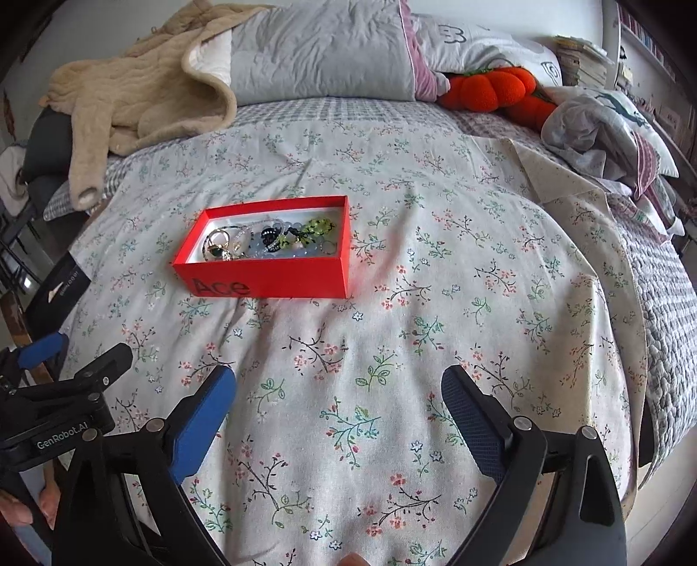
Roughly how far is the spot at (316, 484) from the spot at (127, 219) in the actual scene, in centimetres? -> 53.2cm
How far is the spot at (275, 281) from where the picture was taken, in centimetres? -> 24.8cm
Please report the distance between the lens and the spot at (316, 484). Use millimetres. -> 158mm
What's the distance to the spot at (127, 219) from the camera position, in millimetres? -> 379mm
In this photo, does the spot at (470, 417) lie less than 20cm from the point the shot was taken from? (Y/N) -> Y
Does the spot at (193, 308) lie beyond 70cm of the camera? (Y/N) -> N
